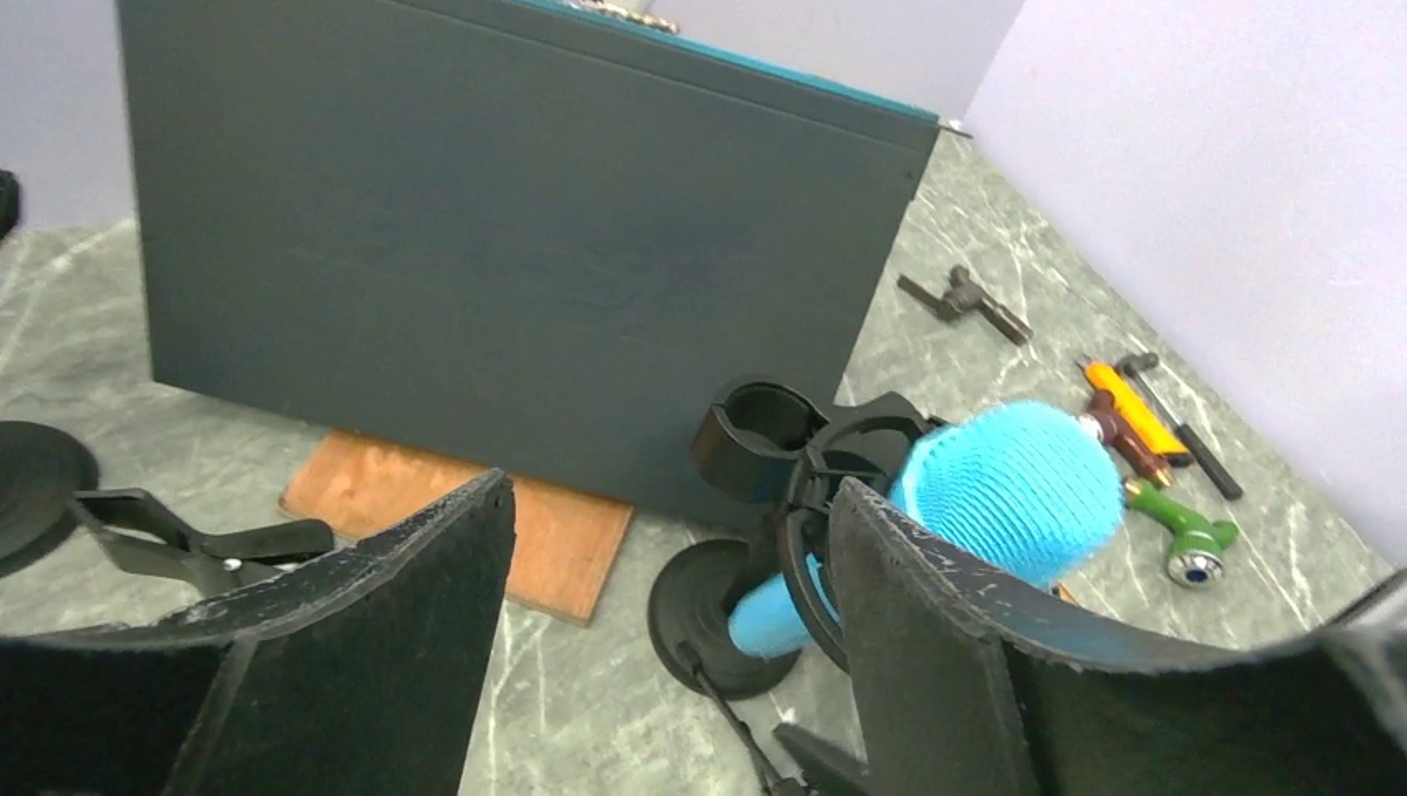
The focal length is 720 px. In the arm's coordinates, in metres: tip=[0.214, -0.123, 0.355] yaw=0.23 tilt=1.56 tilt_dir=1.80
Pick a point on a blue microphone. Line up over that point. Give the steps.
Blue microphone: pixel (1009, 480)
Spot straight below the gripper: (567, 790)
Gap right in the picture ≈ 0.082 m
Gap up in the picture ≈ 0.015 m
Picture right, in the arm's axes = (cos(yaw), sin(yaw)) = (cos(0.23), sin(0.23)) = (0.974, 0.228)
Picture up, in the arm's axes = (-sin(yaw), cos(yaw)) = (-0.228, 0.974)
Move = gap right * picture right + gap up * picture up = 0.082 * (0.974, 0.228) + 0.015 * (-0.228, 0.974) = (0.076, 0.033) m
New position = tip + move = (0.214, -0.123) + (0.076, 0.033) = (0.290, -0.090) m
Distance to move = sqrt(0.076^2 + 0.033^2) = 0.083 m
Lined up already (within 0.02 m)? 0.083 >= 0.02, so no
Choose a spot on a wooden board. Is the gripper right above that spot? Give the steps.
Wooden board: pixel (369, 481)
Spot straight below the gripper: (567, 790)
Gap right in the picture ≈ -0.159 m
Gap up in the picture ≈ 0.178 m
Picture right, in the arm's axes = (cos(yaw), sin(yaw)) = (cos(0.23), sin(0.23)) = (0.974, 0.228)
Picture up, in the arm's axes = (-sin(yaw), cos(yaw)) = (-0.228, 0.974)
Move = gap right * picture right + gap up * picture up = -0.159 * (0.974, 0.228) + 0.178 * (-0.228, 0.974) = (-0.195, 0.137) m
New position = tip + move = (0.214, -0.123) + (-0.195, 0.137) = (0.019, 0.014) m
Distance to move = sqrt((-0.195)^2 + 0.137^2) = 0.238 m
Lined up (within 0.02 m)? 0.238 >= 0.02, so no
